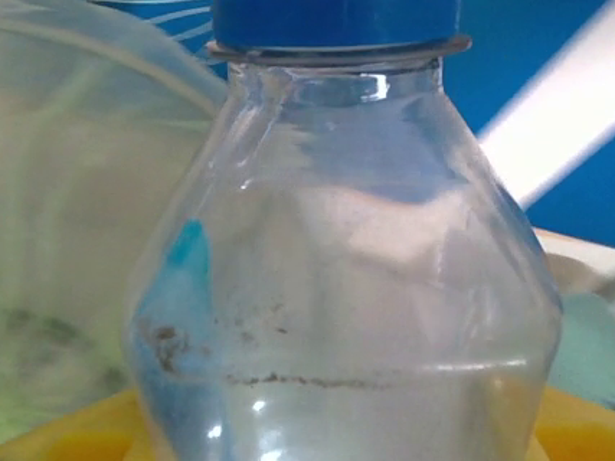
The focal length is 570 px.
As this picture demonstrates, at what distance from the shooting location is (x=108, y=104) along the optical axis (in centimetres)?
30.2

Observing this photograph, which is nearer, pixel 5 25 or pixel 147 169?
pixel 5 25

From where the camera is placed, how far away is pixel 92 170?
331 millimetres

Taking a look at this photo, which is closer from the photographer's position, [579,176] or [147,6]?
[147,6]

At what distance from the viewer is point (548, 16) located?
0.427m

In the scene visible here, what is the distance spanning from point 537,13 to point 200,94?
0.287 metres

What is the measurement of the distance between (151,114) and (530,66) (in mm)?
330

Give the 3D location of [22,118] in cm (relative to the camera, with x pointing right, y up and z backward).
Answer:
(-15.4, 6.1, -30.7)

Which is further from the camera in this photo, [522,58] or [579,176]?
[579,176]

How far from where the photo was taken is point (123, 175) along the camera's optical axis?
329 millimetres

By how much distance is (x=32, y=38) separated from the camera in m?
0.276

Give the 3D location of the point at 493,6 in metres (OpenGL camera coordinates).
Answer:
(0.142, 0.171, -0.415)

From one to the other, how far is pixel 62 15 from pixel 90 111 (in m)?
0.051

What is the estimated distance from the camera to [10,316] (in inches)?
17.82

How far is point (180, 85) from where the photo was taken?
0.958ft

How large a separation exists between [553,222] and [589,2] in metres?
0.315

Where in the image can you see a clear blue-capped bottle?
(343,278)

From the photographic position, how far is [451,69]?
0.463 metres
